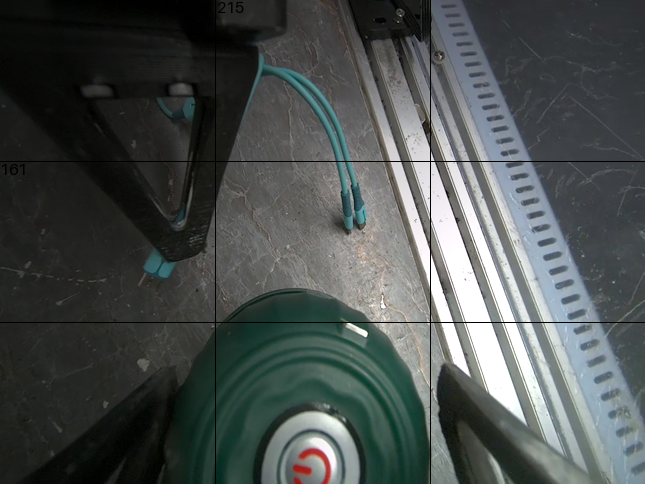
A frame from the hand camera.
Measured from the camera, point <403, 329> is 19.9 centimetres away.
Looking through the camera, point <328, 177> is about 21.2 centimetres away.
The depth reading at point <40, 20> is 5.7 centimetres.
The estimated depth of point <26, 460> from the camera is 14.5 centimetres.
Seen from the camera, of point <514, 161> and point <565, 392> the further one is point <514, 161>.
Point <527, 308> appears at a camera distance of 21.7 centimetres.
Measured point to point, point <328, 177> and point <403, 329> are 11.9 centimetres apart.
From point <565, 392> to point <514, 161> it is 16.9 centimetres.
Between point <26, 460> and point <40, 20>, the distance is 20.9 centimetres.
